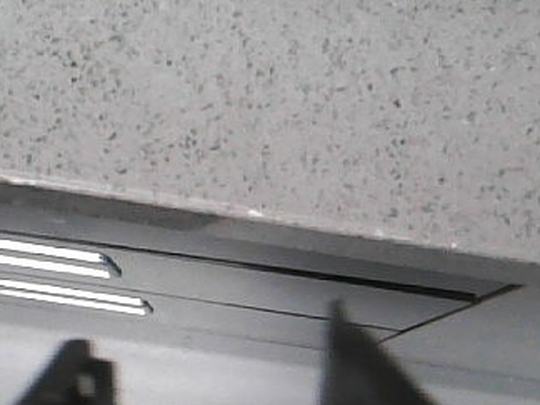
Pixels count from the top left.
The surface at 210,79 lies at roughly 26.9 cm from the camera.
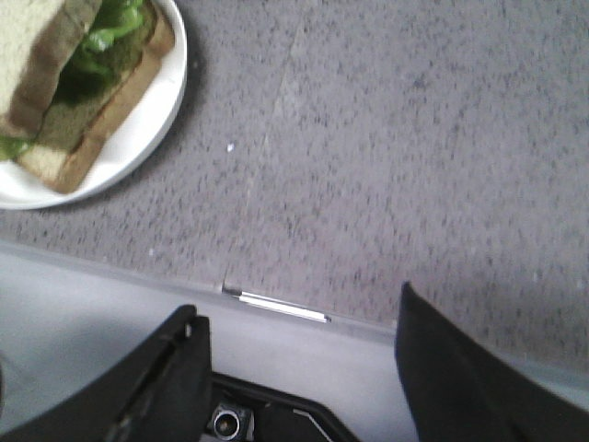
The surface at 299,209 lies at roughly 26.1 cm from the camera.
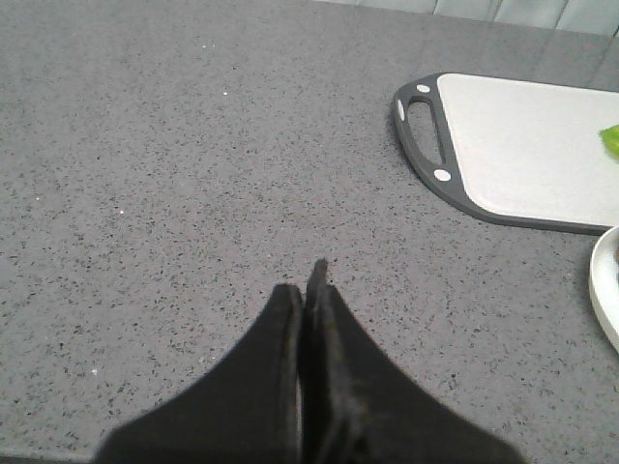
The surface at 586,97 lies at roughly 55.7 cm from the camera.
